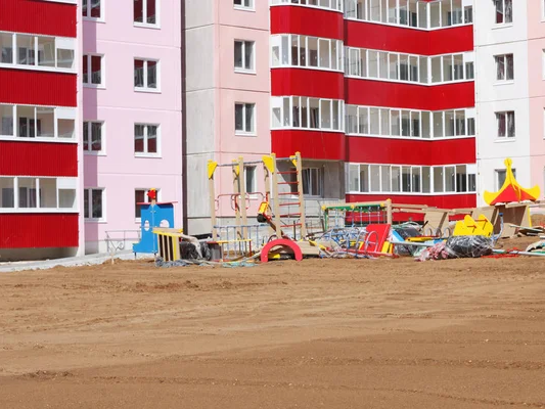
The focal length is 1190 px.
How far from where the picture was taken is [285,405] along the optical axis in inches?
371

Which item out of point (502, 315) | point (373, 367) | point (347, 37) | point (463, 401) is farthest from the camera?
point (347, 37)

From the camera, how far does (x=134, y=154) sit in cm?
5080

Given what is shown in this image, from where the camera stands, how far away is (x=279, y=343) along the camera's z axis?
44.9ft

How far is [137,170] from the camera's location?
50772 millimetres

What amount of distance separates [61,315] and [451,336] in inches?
283

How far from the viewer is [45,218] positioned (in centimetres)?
4609

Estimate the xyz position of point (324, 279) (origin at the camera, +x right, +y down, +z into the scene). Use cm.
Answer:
(117, 168, 2663)

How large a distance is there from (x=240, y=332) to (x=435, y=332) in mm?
2472

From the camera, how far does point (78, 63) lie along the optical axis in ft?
154

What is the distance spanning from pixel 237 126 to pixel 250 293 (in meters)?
32.2

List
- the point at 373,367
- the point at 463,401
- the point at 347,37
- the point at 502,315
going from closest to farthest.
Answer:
the point at 463,401 < the point at 373,367 < the point at 502,315 < the point at 347,37

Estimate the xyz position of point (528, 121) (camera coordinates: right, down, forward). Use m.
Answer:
(12.68, -4.13, 59.19)

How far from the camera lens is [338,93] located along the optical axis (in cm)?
5715

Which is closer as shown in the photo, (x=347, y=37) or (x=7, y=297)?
(x=7, y=297)

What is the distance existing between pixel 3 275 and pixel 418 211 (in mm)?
16067

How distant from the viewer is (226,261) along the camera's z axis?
35.2 metres

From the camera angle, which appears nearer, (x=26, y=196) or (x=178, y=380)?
(x=178, y=380)

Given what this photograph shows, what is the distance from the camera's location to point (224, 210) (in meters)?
52.8

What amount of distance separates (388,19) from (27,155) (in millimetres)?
23095

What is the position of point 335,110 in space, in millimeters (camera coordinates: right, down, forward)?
(3046, -4496, 57274)

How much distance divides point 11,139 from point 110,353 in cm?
3335

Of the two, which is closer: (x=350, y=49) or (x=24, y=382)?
(x=24, y=382)
